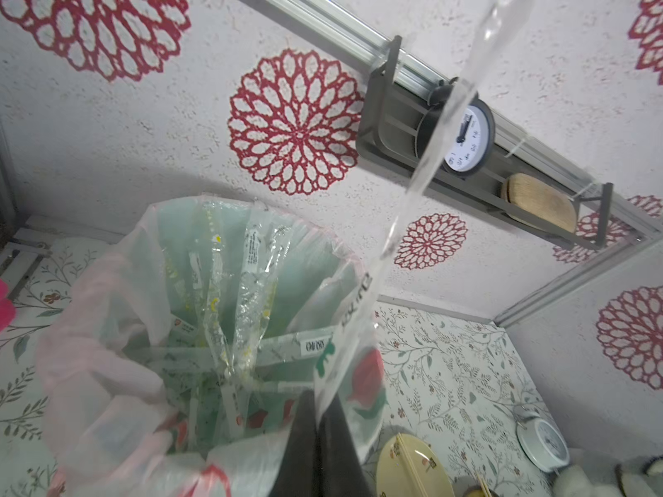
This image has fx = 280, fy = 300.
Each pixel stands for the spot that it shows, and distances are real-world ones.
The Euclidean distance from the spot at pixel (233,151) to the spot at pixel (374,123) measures 22 cm.
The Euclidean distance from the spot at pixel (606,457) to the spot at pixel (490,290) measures 36 cm.
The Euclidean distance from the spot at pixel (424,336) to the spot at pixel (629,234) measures 52 cm.
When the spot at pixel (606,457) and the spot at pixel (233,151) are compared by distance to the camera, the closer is the spot at pixel (233,151).
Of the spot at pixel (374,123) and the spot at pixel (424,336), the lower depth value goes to the spot at pixel (374,123).
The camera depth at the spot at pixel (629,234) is 66 cm.
